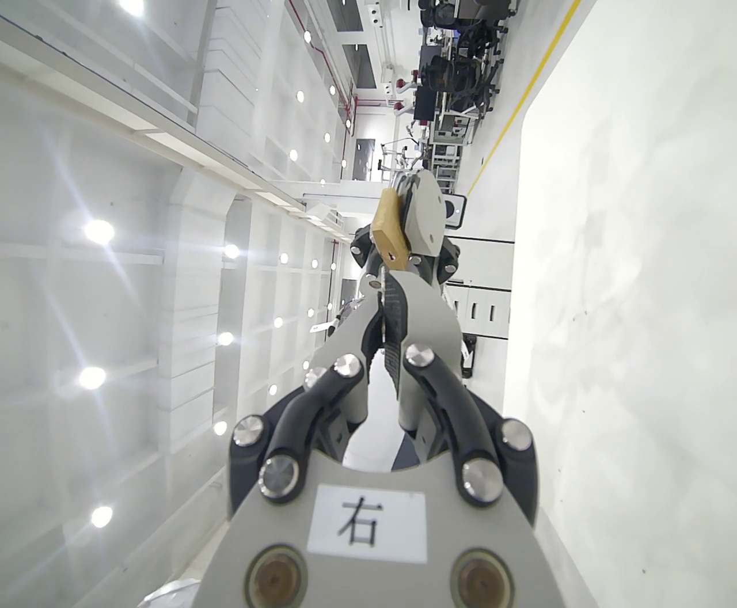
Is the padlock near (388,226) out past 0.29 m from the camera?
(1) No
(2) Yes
1
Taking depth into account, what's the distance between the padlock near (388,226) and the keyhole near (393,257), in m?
0.02 m
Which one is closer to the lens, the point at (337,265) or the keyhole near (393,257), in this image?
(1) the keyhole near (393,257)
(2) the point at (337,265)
1
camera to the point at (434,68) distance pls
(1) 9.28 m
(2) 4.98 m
2
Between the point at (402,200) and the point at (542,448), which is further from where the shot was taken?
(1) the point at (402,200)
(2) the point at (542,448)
2
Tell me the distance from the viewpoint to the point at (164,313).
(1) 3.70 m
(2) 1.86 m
1
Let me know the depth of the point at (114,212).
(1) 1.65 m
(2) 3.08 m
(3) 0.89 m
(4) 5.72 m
2
